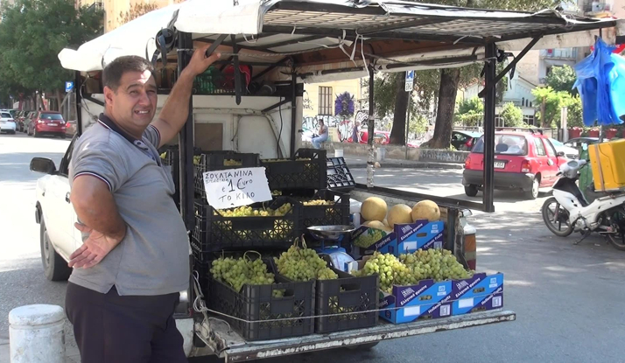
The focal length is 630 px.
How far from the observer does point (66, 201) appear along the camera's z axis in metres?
5.66

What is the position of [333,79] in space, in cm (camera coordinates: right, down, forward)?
(24, -116, 720)

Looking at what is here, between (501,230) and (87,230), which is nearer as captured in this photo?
(87,230)

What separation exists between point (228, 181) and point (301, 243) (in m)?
0.74

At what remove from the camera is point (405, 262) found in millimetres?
4855

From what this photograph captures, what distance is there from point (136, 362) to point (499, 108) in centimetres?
4455

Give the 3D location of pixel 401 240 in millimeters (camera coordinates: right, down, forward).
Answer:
(721, 476, 5145)

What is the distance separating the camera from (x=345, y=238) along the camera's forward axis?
555cm

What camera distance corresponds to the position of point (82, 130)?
6.94 metres

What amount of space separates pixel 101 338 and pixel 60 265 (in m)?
4.62

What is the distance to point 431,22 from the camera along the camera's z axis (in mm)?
4270

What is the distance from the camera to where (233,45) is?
16.4 ft

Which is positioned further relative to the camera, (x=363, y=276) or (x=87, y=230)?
(x=363, y=276)

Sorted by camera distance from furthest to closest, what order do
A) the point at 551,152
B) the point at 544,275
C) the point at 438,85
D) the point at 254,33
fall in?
the point at 438,85 > the point at 551,152 > the point at 544,275 > the point at 254,33

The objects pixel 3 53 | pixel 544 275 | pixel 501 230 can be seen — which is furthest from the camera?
pixel 3 53

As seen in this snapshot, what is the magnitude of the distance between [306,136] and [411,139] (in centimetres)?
793

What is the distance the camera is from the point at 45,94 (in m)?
59.4

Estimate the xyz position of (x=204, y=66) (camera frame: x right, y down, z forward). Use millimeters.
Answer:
(-643, -688, 3775)

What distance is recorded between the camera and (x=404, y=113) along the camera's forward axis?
2741cm

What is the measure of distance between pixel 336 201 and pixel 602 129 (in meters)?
6.20

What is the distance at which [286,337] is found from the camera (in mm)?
3908

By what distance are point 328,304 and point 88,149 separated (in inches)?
76.7

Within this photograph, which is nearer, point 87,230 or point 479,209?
point 87,230
